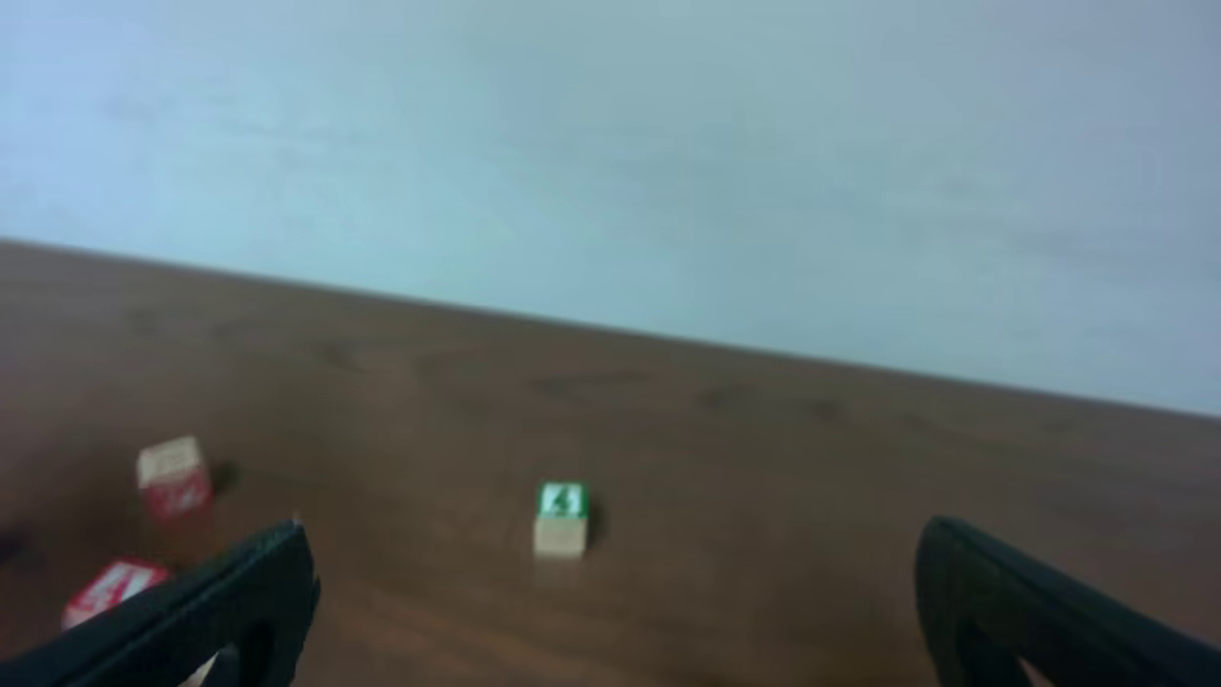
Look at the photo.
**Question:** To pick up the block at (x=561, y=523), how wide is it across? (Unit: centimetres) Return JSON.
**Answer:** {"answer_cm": 2.9}

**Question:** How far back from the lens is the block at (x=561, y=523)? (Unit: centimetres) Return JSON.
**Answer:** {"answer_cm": 36.6}

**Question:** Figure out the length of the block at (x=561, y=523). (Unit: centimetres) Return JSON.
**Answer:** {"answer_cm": 4.3}

